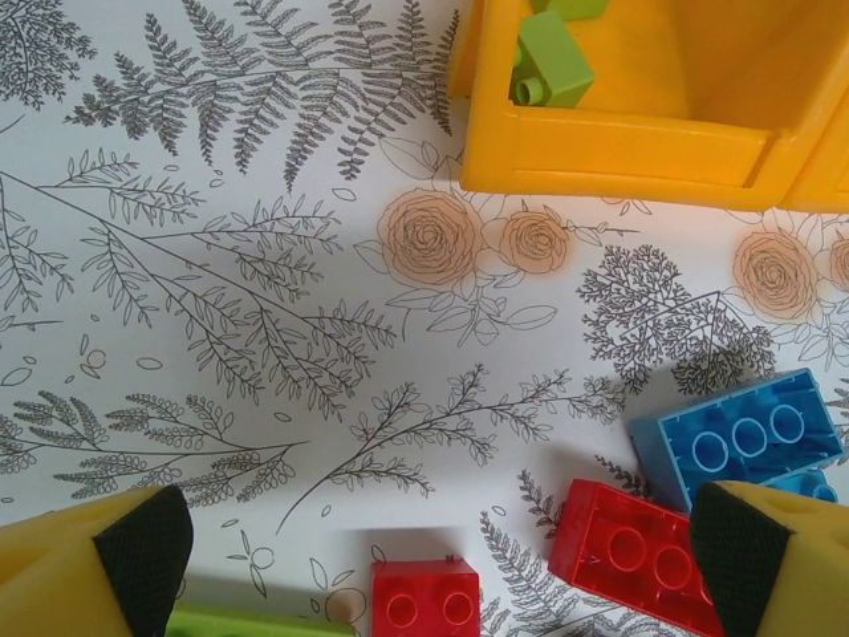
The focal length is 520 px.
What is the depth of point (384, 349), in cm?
18.4
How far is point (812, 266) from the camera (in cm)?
22.0
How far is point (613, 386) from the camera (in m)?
0.19
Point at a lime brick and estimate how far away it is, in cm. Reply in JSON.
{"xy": [552, 73], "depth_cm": 18.1}
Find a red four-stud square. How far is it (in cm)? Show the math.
Location: (419, 597)
Edges: (373, 598), (478, 598)
Size in pixels = 478 - 373 = 105 px
Physical size ~ 3.1 cm
Distance = focal length * physical size / size in pixels = 520 * 3.1 / 105 = 15.4 cm
